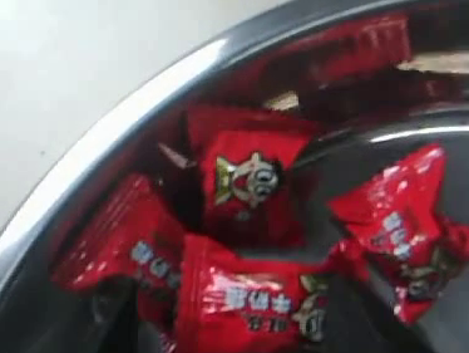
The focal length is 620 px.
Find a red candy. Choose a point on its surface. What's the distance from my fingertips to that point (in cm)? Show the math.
Where the fingertips would meet: pixel (233, 319), depth ≈ 12.0 cm
Red candy: pixel (415, 244), depth ≈ 13.2 cm
Forward = object depth - fingertip depth = 13.2 - 12.0 = 1.2 cm
Right of the fingertips ≈ 3.9 cm
Down from the fingertips ≈ -1.3 cm
Total distance = √(forward² + right² + down²) = √(1.2² + 3.9² + (-1.3)²) = 4.3 cm
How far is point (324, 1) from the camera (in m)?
0.126
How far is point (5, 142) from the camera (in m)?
0.178
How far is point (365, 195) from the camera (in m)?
0.137
